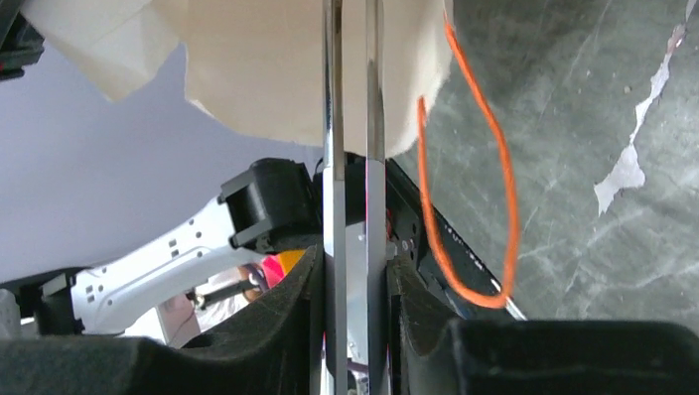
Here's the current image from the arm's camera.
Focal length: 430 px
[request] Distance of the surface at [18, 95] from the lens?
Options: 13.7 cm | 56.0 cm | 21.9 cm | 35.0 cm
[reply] 56.0 cm
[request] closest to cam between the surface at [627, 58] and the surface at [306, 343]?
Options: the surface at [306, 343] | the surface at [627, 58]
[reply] the surface at [306, 343]
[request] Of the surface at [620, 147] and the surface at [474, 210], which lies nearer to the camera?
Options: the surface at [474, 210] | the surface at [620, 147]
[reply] the surface at [620, 147]
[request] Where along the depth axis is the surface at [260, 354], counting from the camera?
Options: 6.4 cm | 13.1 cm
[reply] 6.4 cm
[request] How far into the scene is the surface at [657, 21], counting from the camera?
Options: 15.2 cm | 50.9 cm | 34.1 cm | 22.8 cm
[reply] 15.2 cm
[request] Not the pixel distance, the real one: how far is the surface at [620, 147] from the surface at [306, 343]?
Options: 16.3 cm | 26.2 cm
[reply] 16.3 cm
